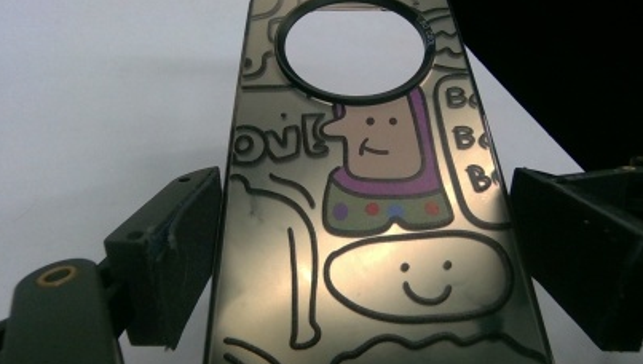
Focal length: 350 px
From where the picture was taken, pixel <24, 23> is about 0.181 m away.
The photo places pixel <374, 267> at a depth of 0.079 m.
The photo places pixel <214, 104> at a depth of 0.204 m.
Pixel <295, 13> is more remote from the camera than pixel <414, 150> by 0.033 m.
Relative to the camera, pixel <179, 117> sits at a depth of 0.188 m.
